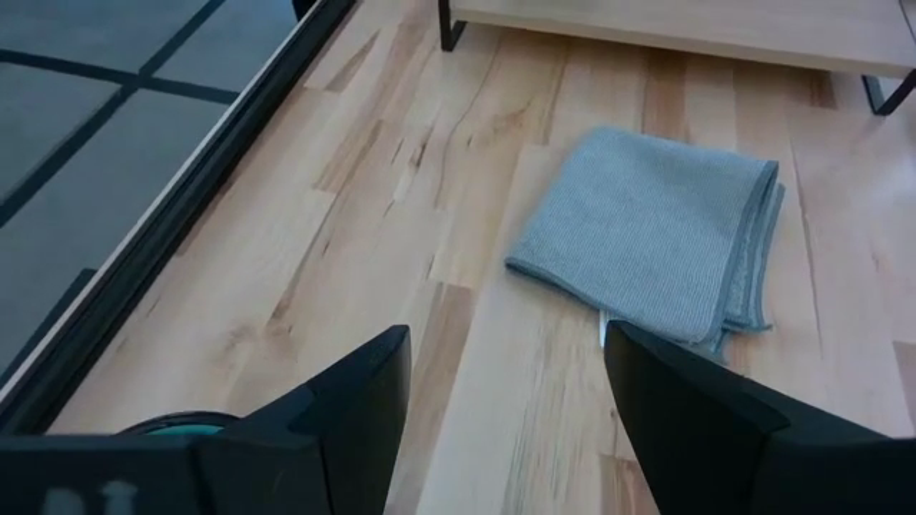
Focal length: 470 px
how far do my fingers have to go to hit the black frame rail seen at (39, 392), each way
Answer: 263 millimeters left, 111 millimeters down, 133 millimeters forward
